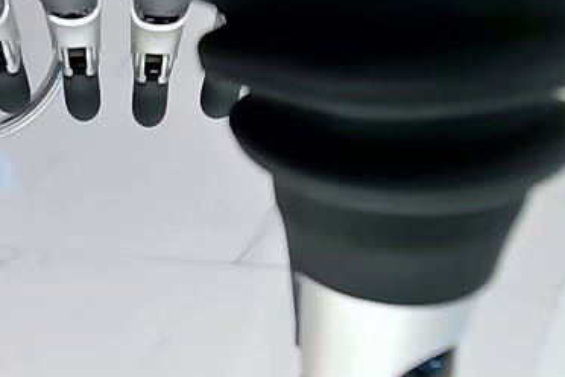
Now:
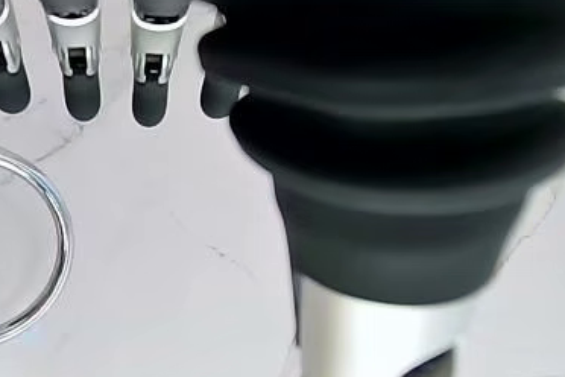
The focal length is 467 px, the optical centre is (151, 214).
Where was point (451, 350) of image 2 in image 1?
on the gripper
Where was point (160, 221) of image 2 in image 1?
hidden
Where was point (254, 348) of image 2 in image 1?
[238, 207]
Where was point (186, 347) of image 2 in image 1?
[172, 193]
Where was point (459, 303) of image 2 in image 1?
on the gripper
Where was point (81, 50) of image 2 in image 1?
on the gripper
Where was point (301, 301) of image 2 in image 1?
on the gripper
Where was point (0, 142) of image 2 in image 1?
out of view
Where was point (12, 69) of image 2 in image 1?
on the gripper
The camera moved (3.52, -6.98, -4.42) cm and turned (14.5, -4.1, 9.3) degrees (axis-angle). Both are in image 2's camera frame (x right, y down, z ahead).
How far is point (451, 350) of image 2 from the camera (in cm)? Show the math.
Same point in image 1: it moves with the camera, so can't triangulate
Estimated depth: about 7.4 cm
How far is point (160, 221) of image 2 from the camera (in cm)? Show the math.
Same point in image 1: hidden, so can't triangulate
Estimated depth: about 71.4 cm
